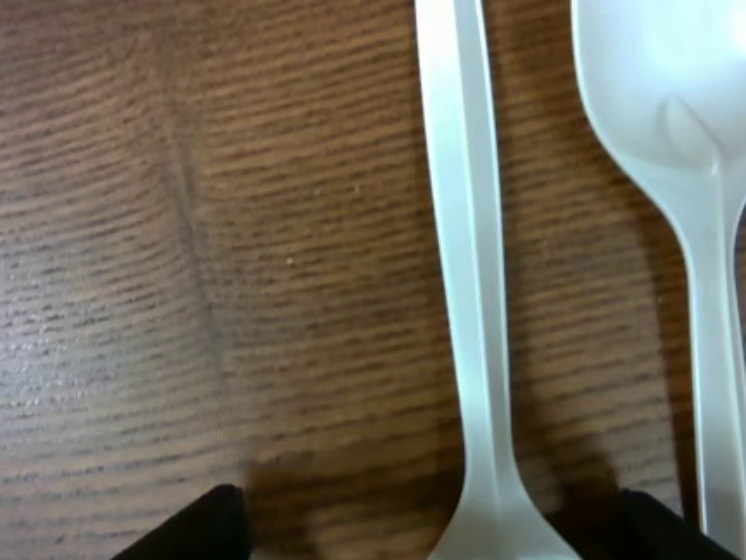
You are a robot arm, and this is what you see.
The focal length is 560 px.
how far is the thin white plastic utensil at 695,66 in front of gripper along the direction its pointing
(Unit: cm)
2.1 centimeters.
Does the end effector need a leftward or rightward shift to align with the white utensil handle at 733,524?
Right.
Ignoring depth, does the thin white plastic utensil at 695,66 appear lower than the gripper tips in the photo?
No.
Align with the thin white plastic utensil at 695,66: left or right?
Right.
